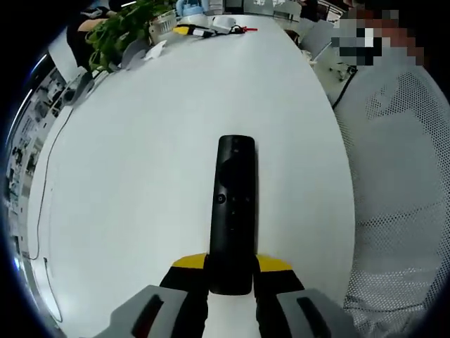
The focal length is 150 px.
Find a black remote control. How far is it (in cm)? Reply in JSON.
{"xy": [232, 241], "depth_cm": 10.5}
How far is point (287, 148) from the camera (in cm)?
15.8
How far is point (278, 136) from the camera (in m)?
0.16
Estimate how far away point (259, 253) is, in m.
0.12
